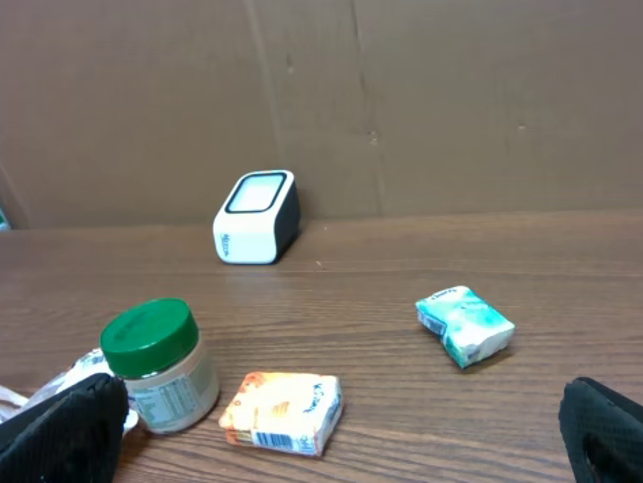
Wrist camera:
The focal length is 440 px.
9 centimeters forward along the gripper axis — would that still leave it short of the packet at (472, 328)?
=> Yes.
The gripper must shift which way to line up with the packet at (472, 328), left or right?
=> Should be right.
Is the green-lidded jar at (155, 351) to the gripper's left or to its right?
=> Should be left.
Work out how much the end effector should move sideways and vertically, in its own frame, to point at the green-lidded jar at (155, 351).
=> Go 0.138 meters left and 0.129 meters down.
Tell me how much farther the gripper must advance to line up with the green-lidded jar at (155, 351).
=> 0.172 meters ahead.
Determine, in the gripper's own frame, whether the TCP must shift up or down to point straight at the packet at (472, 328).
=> Move down.
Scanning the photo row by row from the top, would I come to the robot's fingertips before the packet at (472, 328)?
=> No.
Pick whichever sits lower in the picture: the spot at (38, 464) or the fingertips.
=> The spot at (38, 464) is lower in the picture.
